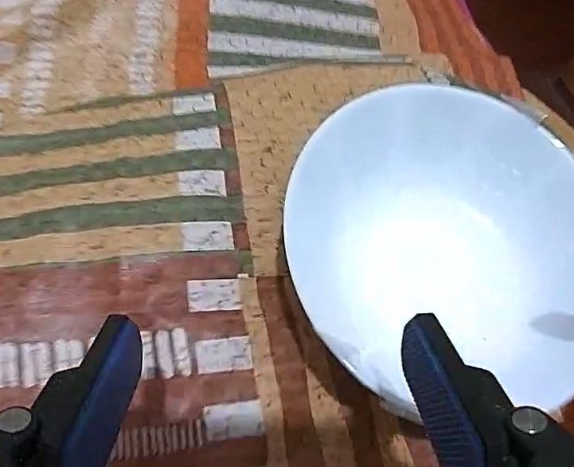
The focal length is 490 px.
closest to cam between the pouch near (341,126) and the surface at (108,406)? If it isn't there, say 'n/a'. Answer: n/a
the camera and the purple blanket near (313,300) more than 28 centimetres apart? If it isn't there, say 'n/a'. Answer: n/a
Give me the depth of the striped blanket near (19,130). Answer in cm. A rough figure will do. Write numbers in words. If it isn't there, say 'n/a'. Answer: twenty-one centimetres
